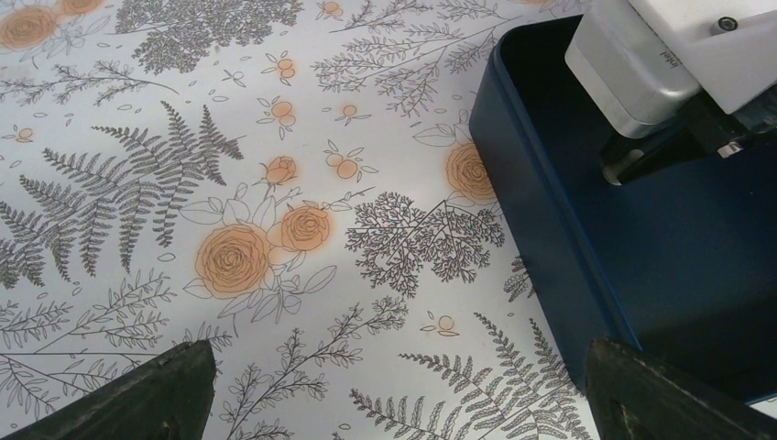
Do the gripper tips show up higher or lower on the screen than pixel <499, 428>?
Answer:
Higher
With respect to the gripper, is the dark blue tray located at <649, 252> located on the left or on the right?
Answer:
Right
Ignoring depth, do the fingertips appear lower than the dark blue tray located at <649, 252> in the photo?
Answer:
Yes
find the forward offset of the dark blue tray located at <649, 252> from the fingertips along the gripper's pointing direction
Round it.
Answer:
Approx. 5 inches
